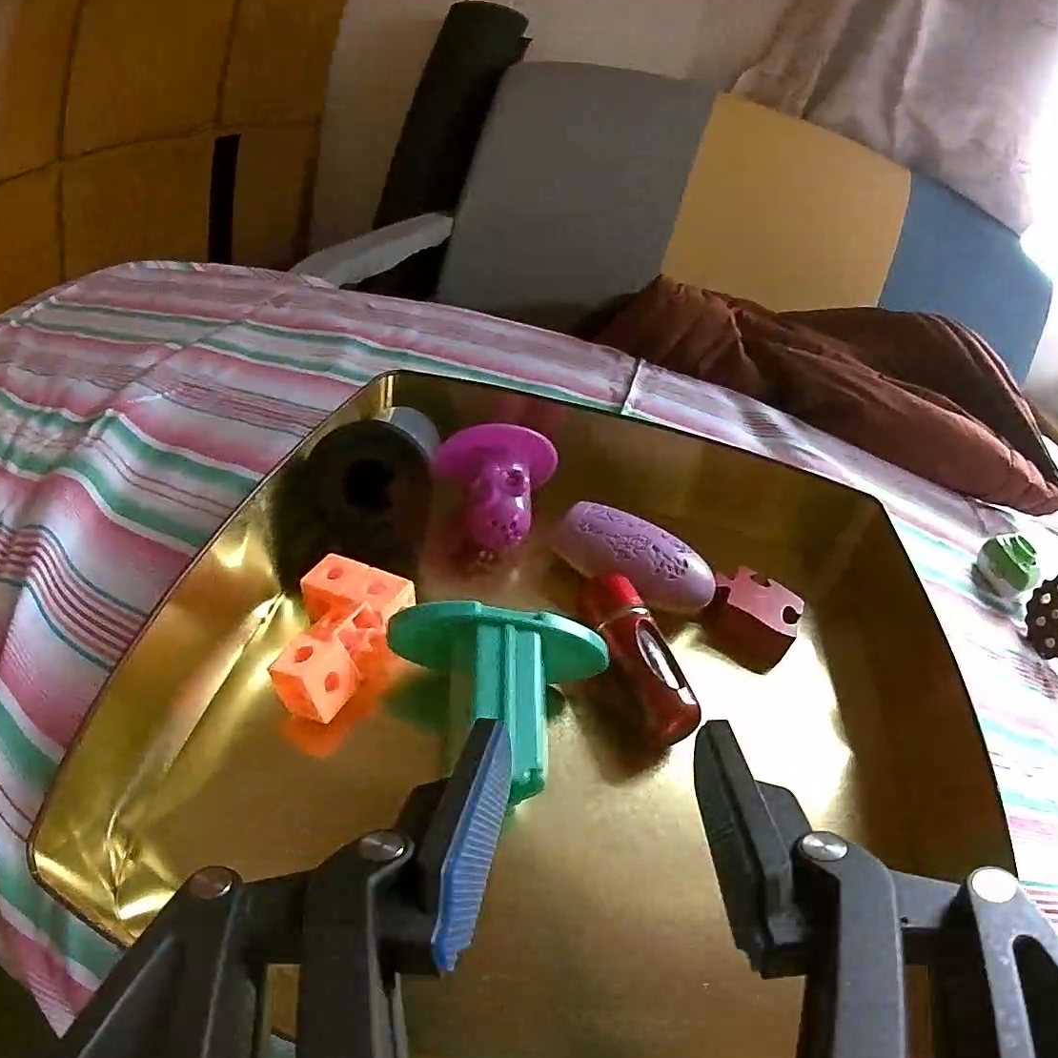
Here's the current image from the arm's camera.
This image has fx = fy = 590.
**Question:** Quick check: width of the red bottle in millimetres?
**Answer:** 23 millimetres

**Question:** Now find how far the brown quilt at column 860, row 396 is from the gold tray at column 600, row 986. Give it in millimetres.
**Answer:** 492 millimetres

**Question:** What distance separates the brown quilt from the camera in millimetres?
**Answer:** 473 millimetres

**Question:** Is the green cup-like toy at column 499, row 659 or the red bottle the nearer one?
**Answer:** the green cup-like toy

